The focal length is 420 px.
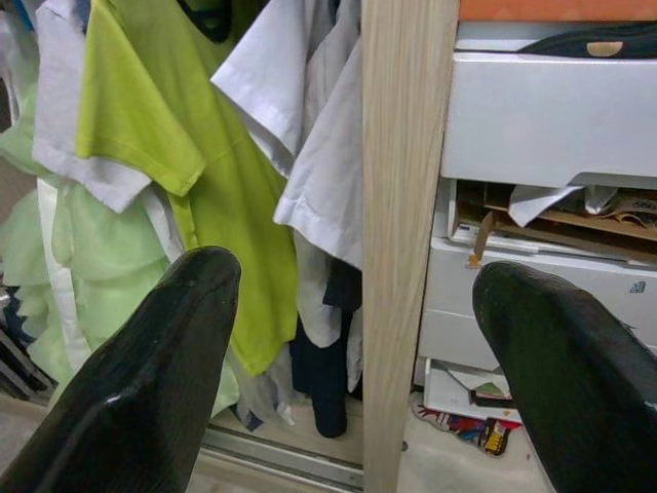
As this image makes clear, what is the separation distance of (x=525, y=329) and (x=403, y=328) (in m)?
0.279

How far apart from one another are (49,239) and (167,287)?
22.02 inches

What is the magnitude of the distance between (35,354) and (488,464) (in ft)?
2.790

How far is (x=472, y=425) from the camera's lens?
2.896 ft

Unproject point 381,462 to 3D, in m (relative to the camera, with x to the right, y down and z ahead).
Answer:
(0.064, 0.269, 0.532)

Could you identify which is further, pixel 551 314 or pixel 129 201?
pixel 129 201

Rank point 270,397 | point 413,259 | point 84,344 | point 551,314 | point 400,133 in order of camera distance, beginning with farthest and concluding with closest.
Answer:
point 270,397, point 84,344, point 413,259, point 400,133, point 551,314

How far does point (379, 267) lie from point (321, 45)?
18.0 centimetres

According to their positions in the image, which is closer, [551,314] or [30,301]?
[551,314]

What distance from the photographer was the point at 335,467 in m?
0.733

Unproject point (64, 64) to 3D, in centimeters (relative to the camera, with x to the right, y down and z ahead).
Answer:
(-25.9, -18.3, 39.6)

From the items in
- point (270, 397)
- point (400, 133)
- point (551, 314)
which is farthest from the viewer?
point (270, 397)

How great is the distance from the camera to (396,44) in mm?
216

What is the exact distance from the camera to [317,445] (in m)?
0.767

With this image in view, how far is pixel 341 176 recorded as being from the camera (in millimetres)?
341

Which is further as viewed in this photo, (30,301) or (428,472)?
(428,472)

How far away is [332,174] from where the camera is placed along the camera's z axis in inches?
13.52

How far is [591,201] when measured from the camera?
1.752 ft

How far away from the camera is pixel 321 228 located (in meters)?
0.369

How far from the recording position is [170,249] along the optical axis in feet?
1.673

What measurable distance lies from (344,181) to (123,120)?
0.238 metres

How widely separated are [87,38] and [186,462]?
41.8cm

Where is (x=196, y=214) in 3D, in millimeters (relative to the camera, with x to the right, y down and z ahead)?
(-171, -49, 525)
